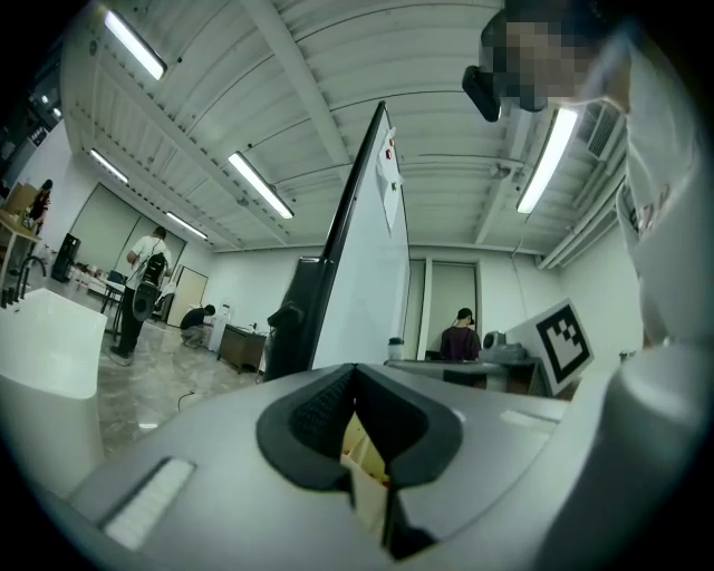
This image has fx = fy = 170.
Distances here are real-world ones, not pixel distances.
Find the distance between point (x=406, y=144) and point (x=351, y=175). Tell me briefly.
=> About 1.69 meters, straight-line.
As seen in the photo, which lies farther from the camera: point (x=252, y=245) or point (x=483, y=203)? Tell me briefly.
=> The farther one is point (x=252, y=245).
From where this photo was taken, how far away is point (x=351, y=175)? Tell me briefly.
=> It's roughly 0.21 meters from the lens.
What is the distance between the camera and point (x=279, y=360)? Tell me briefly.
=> Estimated at 0.12 meters.
